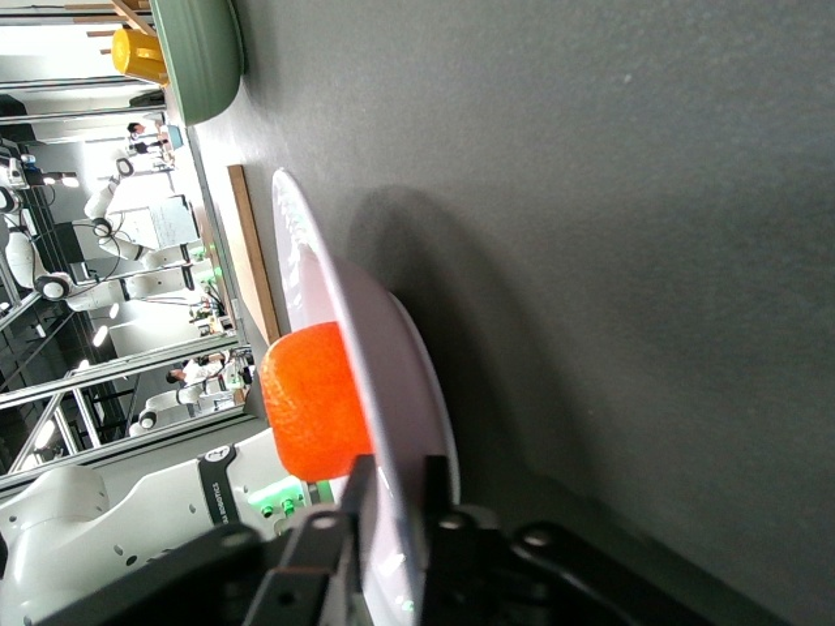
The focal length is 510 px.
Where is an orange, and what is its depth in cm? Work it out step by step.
Pixel: (311, 401)
Edges: (292, 332), (332, 477)
Size in pixels = sqrt((332 - 292)^2 + (477 - 332)^2) = 150 px
Actual size: about 6.2 cm
Depth = focal length * actual size / size in pixels = 510 * 6.2 / 150 = 21.1 cm
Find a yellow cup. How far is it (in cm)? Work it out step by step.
Pixel: (135, 51)
Edges: (135, 78), (147, 35)
Size in pixels = sqrt((147 - 135)^2 + (78 - 35)^2) = 45 px
Actual size: about 6.9 cm
Depth = focal length * actual size / size in pixels = 510 * 6.9 / 45 = 78.2 cm
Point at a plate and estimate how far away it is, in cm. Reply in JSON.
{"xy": [395, 398], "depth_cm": 14.4}
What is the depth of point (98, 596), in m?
0.10
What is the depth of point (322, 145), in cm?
26.6
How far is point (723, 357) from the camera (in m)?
0.08
